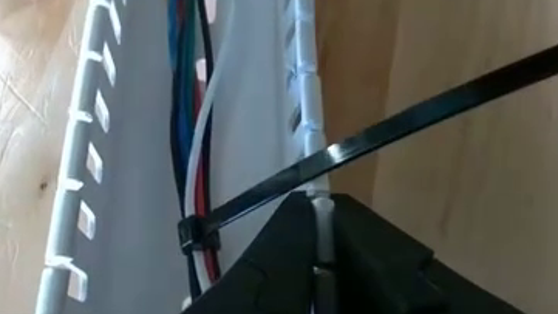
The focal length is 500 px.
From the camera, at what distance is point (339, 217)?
9.1 cm

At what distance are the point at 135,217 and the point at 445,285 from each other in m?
0.113

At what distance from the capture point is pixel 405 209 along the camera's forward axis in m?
0.140

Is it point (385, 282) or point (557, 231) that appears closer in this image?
point (385, 282)

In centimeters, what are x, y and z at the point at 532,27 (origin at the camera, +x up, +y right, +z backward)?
(3.9, 7.7, -15.1)

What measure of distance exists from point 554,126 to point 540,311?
1.96 inches

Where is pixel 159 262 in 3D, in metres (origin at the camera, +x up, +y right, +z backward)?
(-0.032, -0.036, -0.154)

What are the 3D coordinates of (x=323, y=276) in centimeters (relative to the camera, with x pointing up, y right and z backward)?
(-2.2, 0.8, -9.3)

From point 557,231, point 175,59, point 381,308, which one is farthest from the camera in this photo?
point 175,59

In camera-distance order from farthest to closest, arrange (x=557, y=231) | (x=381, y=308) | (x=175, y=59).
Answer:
1. (x=175, y=59)
2. (x=557, y=231)
3. (x=381, y=308)

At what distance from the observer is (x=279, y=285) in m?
0.066

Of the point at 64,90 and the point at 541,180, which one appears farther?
the point at 64,90

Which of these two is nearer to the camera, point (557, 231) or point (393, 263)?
point (393, 263)

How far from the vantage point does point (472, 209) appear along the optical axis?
0.136m

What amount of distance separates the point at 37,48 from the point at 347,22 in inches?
5.05

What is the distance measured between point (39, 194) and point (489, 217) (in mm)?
146

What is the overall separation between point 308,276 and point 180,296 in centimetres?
9.0

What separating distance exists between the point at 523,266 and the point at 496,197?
0.019 m

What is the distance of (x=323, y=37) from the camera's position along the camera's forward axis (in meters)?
0.168

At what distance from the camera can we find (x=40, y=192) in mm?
175

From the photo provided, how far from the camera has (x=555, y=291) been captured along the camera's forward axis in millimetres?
124

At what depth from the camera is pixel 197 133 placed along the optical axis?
0.167 m

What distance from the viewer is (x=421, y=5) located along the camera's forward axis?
163 mm
